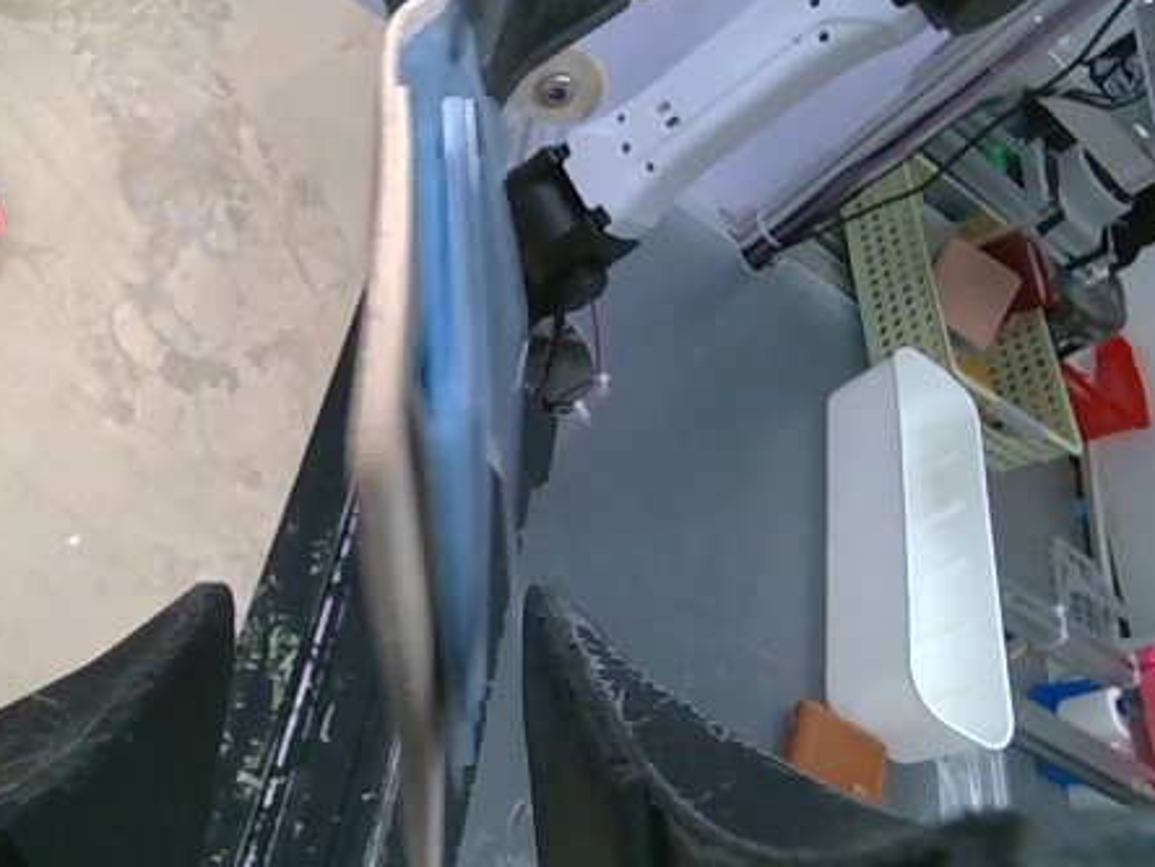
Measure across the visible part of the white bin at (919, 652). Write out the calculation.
True size ≈ 12.7 cm
Opposite edges: (829, 565), (992, 546)
Size in the image = sqrt((992 - 829)^2 + (565 - 546)^2) = 164 px
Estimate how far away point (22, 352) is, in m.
0.54
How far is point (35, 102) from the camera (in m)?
0.61
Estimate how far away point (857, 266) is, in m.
1.02
